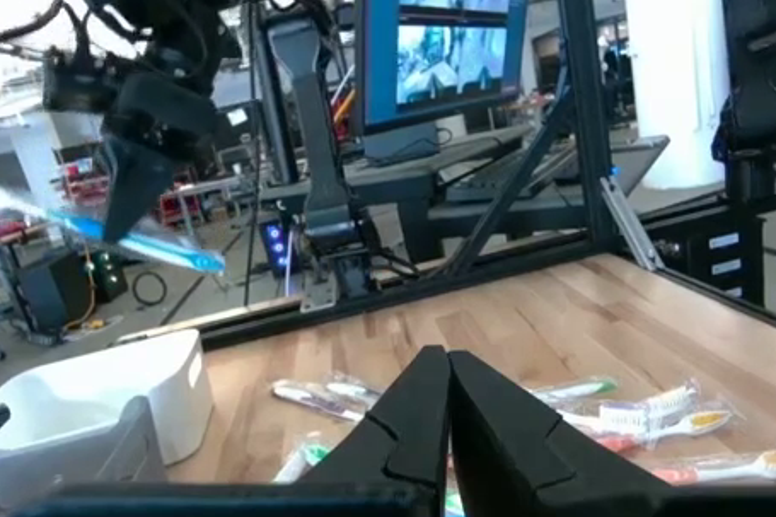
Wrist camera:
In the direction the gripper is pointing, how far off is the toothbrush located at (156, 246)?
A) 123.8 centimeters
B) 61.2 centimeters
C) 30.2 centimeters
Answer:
C
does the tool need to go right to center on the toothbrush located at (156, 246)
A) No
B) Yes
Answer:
A
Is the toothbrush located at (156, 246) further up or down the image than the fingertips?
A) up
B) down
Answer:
A
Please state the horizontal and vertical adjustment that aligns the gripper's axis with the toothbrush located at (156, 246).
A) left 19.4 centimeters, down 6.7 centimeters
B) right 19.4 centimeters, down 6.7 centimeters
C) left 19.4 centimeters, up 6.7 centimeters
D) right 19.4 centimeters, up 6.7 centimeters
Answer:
A
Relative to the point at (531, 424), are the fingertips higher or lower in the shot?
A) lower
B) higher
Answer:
B
